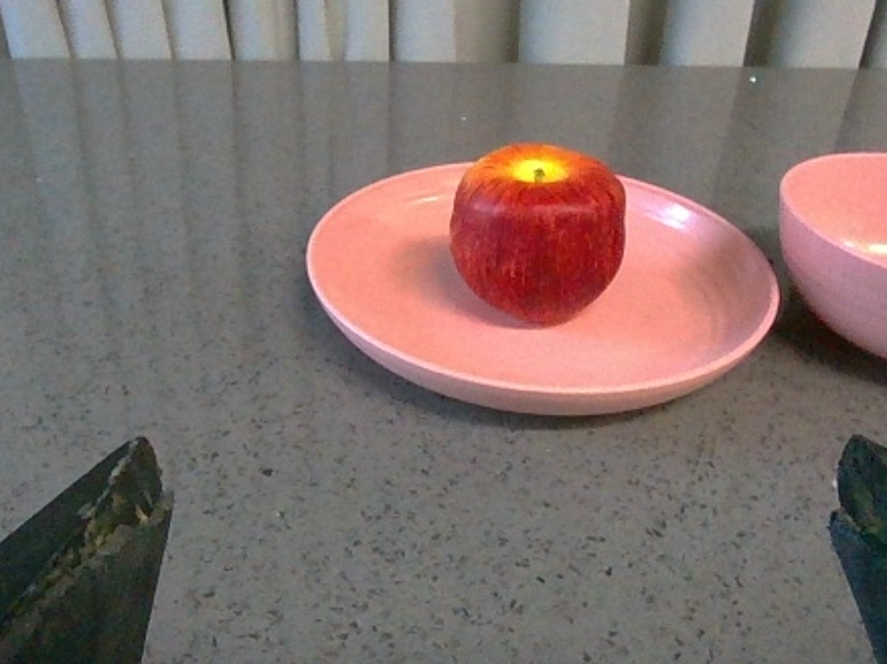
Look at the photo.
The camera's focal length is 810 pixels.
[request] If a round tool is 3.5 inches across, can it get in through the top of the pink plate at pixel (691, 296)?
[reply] yes
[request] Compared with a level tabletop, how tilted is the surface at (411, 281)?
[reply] about 5°
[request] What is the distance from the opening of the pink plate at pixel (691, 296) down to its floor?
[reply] about 0.9 inches
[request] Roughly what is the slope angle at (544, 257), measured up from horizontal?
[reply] about 86°
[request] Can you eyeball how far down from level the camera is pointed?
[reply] about 33°
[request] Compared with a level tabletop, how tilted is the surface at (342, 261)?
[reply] about 40°
